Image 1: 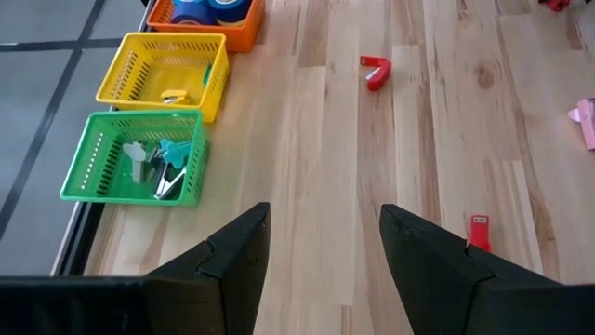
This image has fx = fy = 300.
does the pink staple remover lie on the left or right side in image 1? right
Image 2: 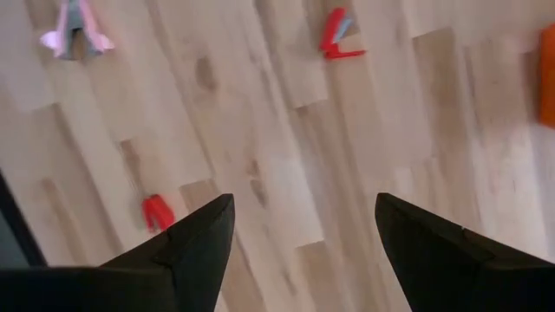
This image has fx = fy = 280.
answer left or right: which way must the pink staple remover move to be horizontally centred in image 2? right
